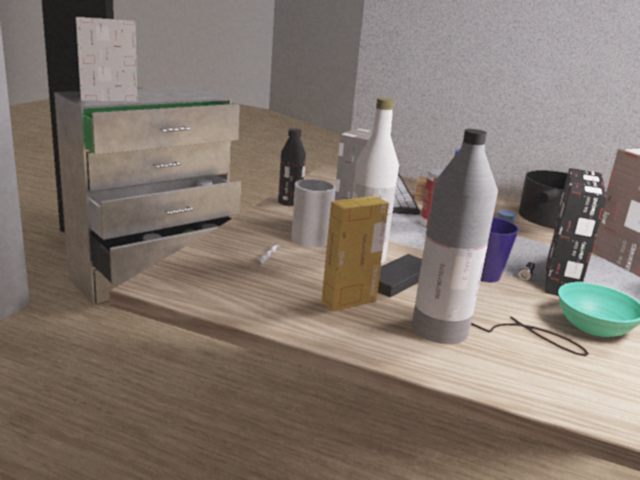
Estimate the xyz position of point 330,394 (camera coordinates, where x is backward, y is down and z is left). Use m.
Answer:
(-2.109, 0.518, -0.035)

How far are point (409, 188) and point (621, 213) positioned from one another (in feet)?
1.777

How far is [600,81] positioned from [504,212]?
0.528 metres

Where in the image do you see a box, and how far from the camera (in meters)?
(354, 252), 0.973 meters

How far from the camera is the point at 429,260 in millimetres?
906

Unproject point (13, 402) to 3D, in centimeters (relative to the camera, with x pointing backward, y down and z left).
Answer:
(-193.6, 50.1, 94.4)

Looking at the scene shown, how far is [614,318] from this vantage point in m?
1.035

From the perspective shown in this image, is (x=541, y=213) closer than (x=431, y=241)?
No

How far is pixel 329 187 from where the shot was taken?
1.244 meters

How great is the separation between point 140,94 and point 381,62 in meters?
1.105

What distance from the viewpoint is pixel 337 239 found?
37.52 inches

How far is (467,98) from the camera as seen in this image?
1.803 meters

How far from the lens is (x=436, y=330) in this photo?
928 millimetres

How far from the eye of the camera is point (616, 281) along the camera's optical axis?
119.9 centimetres

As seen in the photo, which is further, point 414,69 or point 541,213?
point 414,69

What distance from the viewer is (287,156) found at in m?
1.393

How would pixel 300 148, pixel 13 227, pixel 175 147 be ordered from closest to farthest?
pixel 300 148 → pixel 13 227 → pixel 175 147

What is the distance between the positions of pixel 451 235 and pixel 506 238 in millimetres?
272
